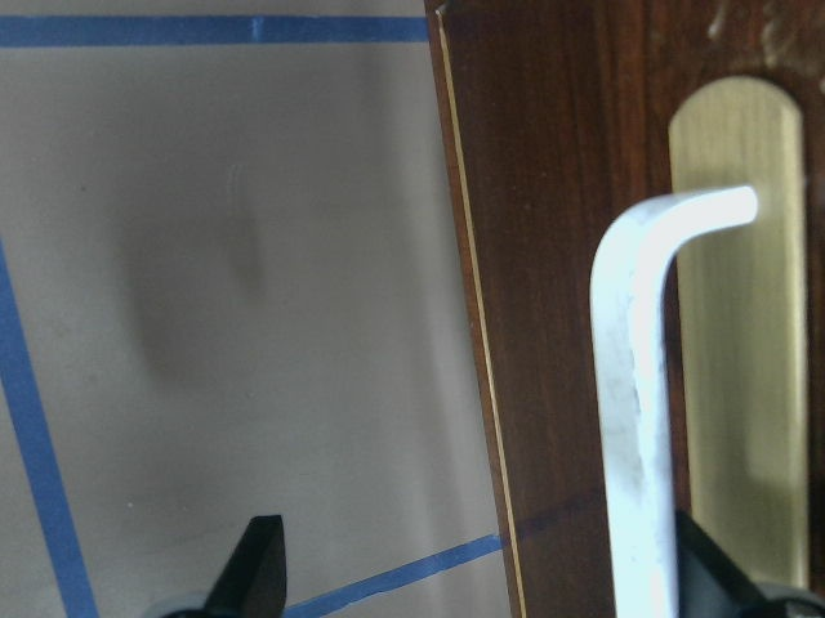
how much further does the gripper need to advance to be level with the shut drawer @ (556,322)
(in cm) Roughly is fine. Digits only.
5

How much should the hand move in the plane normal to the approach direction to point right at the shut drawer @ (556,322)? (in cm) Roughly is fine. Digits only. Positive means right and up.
[3, 5]

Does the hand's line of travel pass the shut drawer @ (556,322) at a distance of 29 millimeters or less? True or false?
False.

